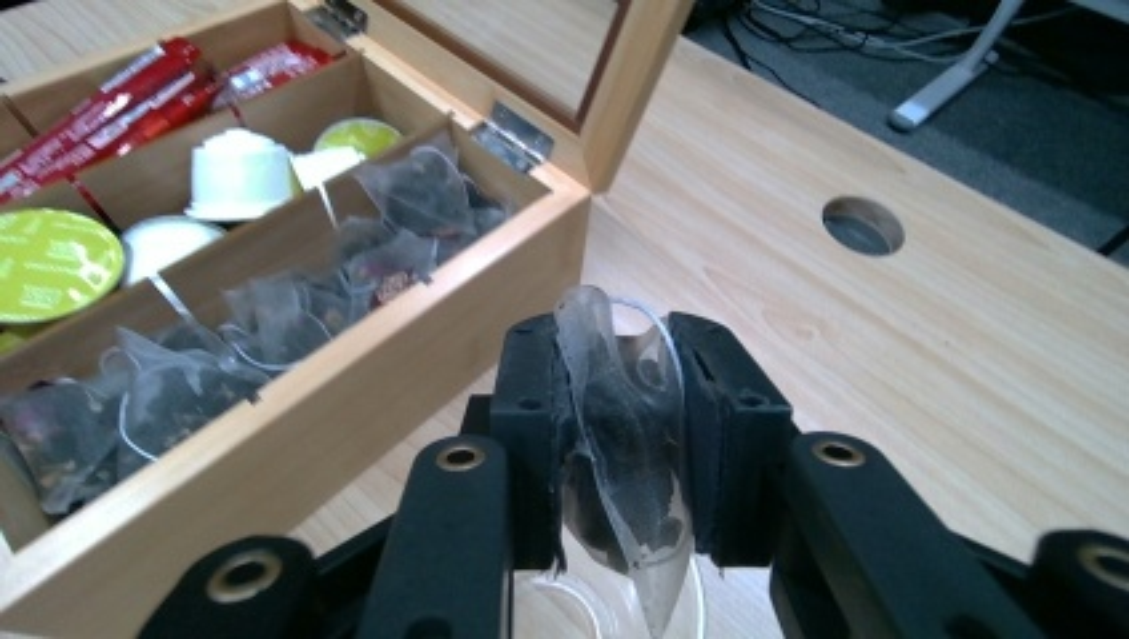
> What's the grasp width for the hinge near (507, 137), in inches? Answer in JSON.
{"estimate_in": 0.8}
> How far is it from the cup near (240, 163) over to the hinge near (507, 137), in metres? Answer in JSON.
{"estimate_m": 0.114}
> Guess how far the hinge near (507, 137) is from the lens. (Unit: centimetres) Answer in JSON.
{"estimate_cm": 26.2}
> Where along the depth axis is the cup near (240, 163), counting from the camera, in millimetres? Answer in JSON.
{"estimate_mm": 244}
